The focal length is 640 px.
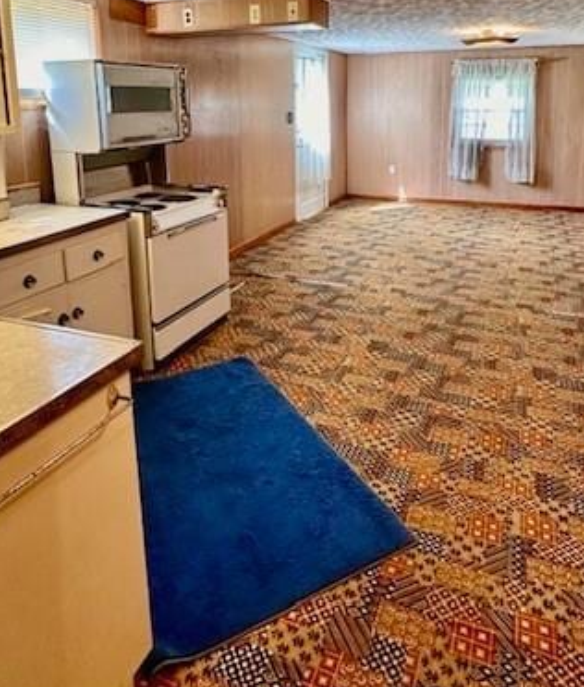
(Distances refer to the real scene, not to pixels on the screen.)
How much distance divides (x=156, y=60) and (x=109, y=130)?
1413 millimetres

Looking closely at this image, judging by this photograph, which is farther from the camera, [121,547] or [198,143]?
[198,143]

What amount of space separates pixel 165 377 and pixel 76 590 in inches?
85.7

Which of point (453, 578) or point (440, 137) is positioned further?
point (440, 137)

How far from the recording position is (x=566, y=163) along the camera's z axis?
7.71 m

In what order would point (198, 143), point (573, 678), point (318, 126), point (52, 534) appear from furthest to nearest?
point (318, 126)
point (198, 143)
point (573, 678)
point (52, 534)

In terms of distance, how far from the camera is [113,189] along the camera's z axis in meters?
4.06

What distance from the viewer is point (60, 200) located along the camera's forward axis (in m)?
3.58

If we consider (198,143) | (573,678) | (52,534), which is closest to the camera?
(52,534)

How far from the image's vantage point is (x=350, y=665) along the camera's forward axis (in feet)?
5.85

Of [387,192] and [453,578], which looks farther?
[387,192]

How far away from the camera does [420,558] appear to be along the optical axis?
2.15 metres

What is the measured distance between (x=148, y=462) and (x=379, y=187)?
6977 mm

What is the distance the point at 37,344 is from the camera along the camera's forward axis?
1.51 meters

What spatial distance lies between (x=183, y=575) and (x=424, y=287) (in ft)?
10.9

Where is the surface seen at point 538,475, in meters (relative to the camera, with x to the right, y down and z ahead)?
(0.97, 0.51, 2.56)

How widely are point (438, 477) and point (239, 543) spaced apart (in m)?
0.83

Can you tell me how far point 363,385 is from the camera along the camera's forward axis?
335cm

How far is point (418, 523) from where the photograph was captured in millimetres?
2307

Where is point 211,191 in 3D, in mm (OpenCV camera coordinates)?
(-517, -992, 4054)

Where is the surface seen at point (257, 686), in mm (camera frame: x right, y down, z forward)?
(-83, 859, 1747)

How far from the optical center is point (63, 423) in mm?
1282

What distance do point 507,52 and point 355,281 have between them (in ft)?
14.7
